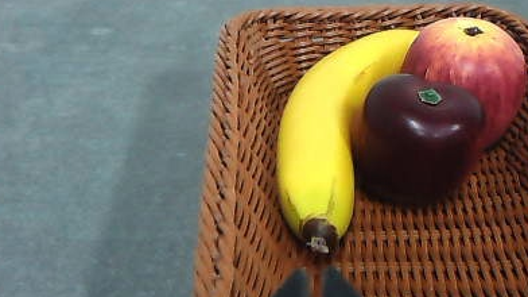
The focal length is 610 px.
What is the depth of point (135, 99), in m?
0.42
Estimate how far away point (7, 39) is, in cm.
49.8
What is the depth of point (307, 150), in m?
0.28
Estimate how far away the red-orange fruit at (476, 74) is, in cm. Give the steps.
Real span ≈ 6.8 cm
Edges: (428, 24), (515, 115)
Apparent span = √((515 − 428)² + (115 − 24)²) = 126 px
Depth = focal length × real span / apparent span = 610 × 6.8 / 126 = 32.9 cm
